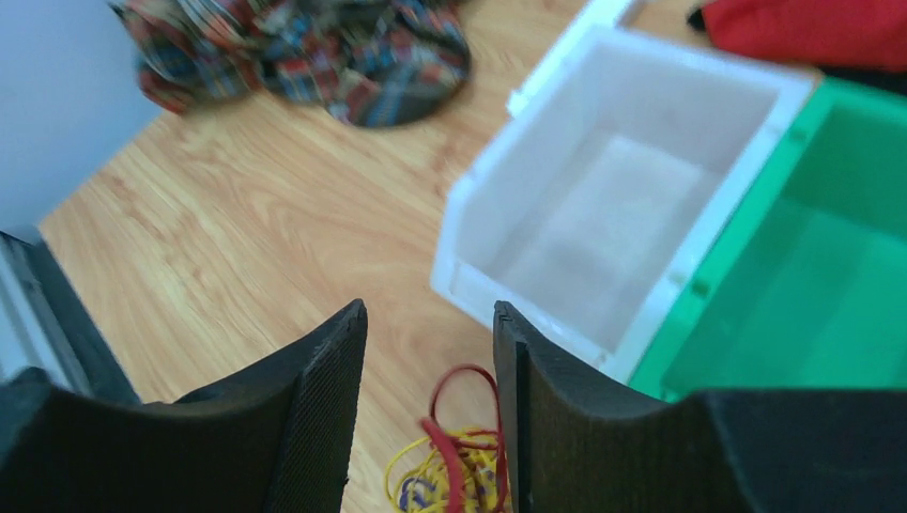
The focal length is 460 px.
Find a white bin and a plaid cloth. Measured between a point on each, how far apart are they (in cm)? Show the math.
White bin: pixel (596, 195), depth ≈ 30.7 cm
Plaid cloth: pixel (360, 56), depth ≈ 39.5 cm
Offset in the image plane ≈ 21.8 cm
Depth offset = 39.5 - 30.7 = 8.8 cm
Straight-line distance = √(offset in the image plane² + depth offset²) = √(21.8² + 8.8²) = 23.5 cm
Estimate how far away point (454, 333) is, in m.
0.29
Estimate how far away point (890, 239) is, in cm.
24.6
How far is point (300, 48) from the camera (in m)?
0.40
